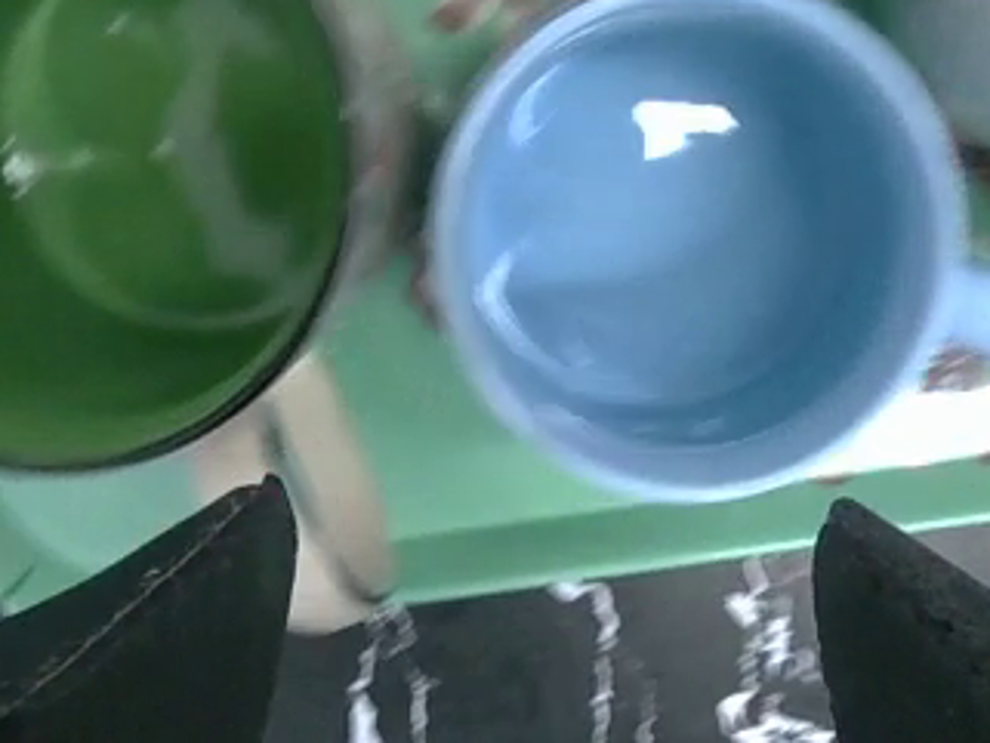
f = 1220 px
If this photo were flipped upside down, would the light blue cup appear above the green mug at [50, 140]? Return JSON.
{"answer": "yes"}
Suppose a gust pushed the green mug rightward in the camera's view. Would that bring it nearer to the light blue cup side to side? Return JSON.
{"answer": "yes"}
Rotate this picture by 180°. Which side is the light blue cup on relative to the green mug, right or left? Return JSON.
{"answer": "left"}
